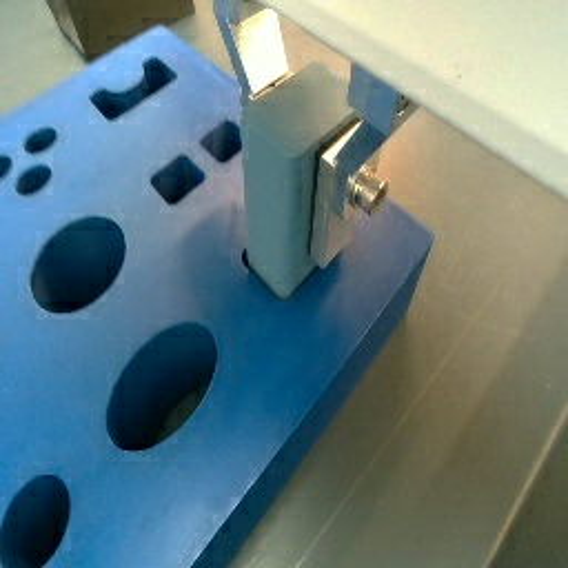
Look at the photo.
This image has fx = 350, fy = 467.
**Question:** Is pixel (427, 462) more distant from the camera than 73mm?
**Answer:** Yes

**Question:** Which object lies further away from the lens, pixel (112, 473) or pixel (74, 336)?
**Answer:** Pixel (74, 336)

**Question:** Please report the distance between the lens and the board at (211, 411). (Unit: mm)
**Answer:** 128mm

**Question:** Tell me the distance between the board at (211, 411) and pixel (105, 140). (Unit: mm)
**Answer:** 140mm

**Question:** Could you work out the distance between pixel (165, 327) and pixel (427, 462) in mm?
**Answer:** 130mm

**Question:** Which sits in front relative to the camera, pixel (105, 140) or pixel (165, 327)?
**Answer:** Pixel (165, 327)

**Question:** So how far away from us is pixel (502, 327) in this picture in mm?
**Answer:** 194mm

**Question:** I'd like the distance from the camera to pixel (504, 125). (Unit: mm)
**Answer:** 60mm

